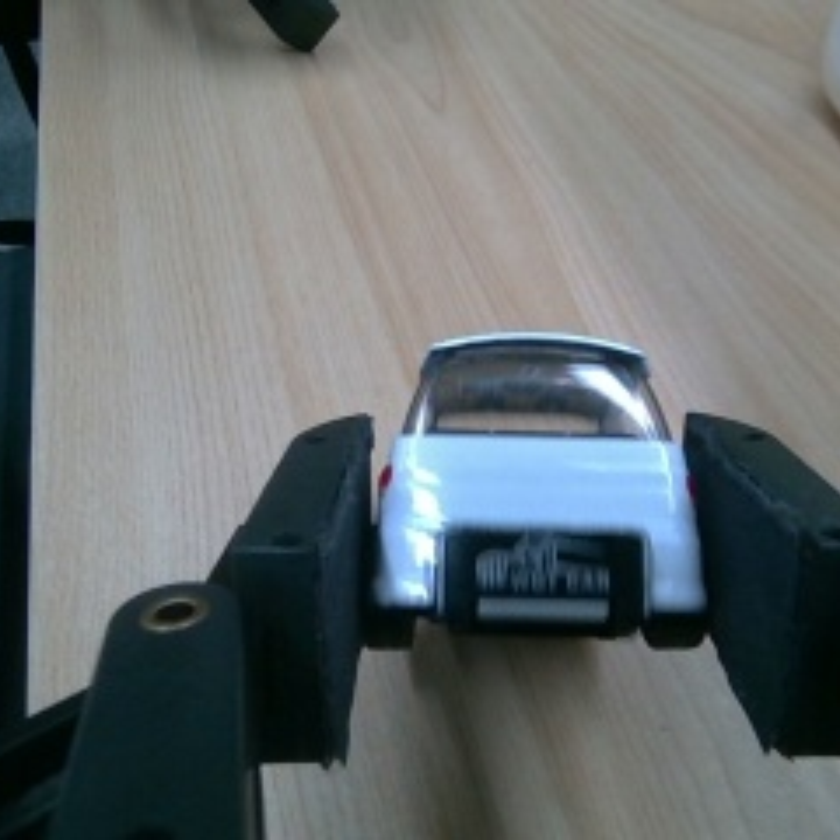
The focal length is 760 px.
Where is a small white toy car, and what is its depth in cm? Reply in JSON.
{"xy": [533, 491], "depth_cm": 8.9}
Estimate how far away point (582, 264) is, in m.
0.201
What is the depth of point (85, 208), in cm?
21.3
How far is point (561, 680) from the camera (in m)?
0.134
